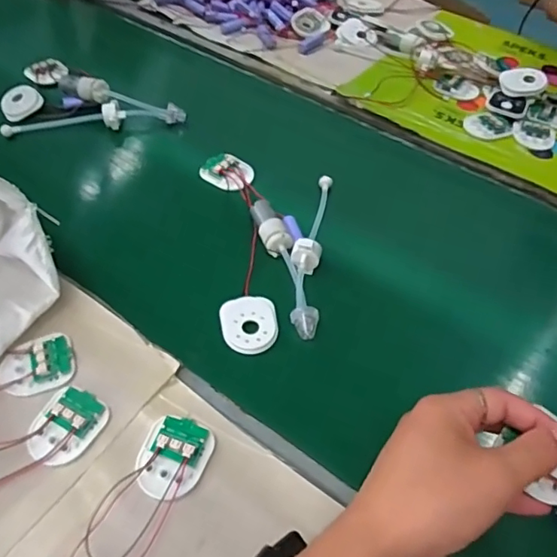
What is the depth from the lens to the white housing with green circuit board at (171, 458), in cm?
37.6
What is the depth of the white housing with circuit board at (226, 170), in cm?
59.2
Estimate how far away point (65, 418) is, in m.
0.385
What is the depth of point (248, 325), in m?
0.461
